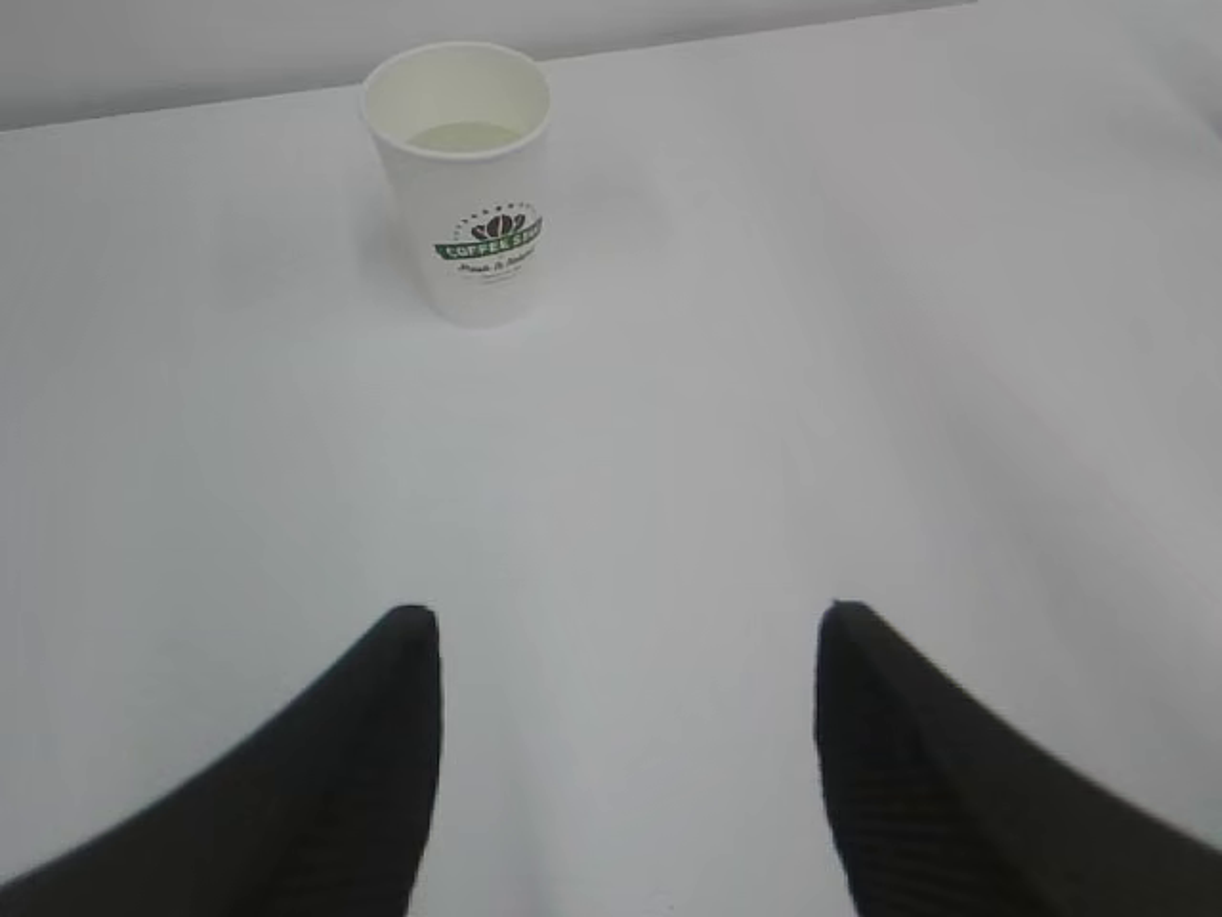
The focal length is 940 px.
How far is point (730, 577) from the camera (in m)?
0.392
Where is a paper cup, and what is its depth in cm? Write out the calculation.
Position in the image: (455, 109)
Edge pixels: (456, 42), (456, 321)
Size in the image = 321 - 42 = 279 px
Actual size: about 13.1 cm
Distance = focal length * actual size / size in the image = 940 * 13.1 / 279 = 44.1 cm
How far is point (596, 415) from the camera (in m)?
0.446
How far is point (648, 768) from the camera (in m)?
0.342
